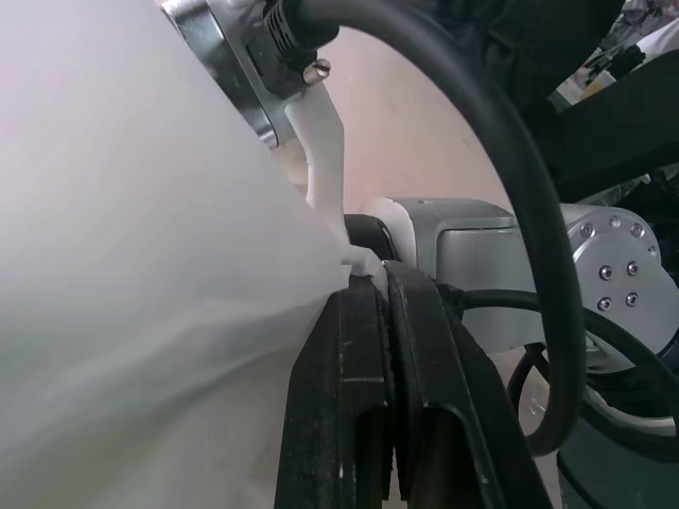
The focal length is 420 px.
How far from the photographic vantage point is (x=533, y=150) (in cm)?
6.3

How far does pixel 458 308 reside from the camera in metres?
0.12

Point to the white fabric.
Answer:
(137, 265)

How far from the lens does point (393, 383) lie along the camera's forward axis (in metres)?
0.06

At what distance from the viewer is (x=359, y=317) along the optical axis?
0.225 ft

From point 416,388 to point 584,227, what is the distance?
128 mm

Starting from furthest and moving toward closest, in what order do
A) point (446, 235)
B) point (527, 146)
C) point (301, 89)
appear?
1. point (446, 235)
2. point (301, 89)
3. point (527, 146)

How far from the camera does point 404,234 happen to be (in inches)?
5.51

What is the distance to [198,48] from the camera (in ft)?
0.31

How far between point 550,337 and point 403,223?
0.07m

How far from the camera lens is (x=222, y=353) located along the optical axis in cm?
7.0

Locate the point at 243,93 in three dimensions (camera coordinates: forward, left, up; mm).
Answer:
(100, 23, 39)

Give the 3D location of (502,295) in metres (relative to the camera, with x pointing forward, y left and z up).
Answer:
(0.139, -0.054, -0.013)

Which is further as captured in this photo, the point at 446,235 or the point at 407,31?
the point at 446,235

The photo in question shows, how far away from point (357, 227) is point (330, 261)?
0.07 metres

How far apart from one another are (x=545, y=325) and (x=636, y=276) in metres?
0.12

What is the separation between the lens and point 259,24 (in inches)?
3.40

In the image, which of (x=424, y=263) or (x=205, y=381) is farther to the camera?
(x=424, y=263)
